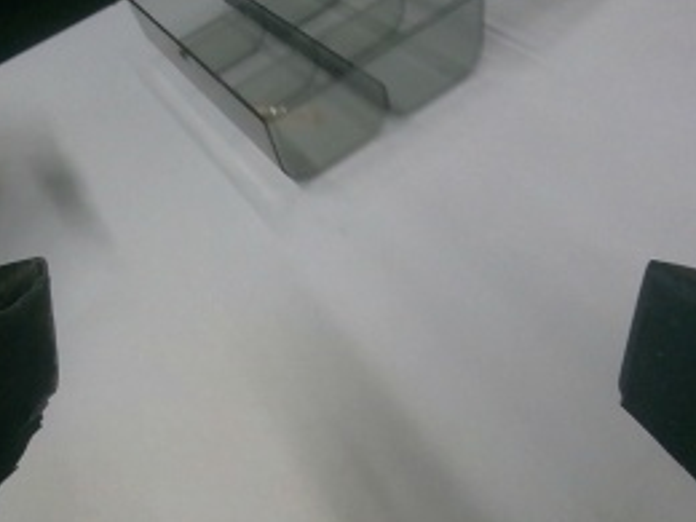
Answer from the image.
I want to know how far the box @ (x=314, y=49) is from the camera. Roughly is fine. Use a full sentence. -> Seen from the camera, the box @ (x=314, y=49) lies at a depth of 313 millimeters.
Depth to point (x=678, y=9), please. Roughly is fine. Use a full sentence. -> Point (x=678, y=9) lies at roughly 307 millimeters from the camera.
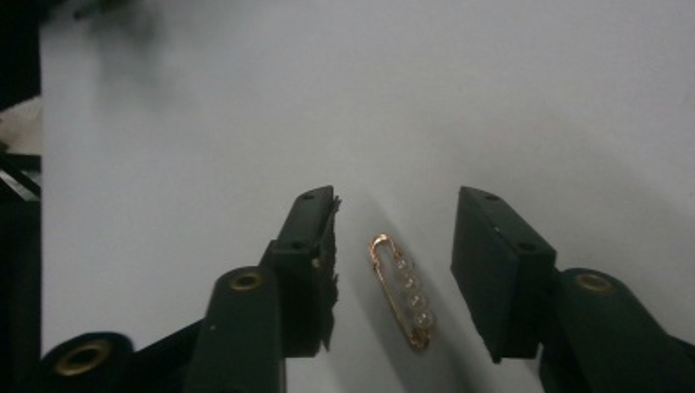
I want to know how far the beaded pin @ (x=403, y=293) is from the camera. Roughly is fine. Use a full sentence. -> Seen from the camera, the beaded pin @ (x=403, y=293) lies at a depth of 121 millimeters.
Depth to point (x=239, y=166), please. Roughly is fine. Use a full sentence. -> Point (x=239, y=166) lies at roughly 168 millimeters from the camera.
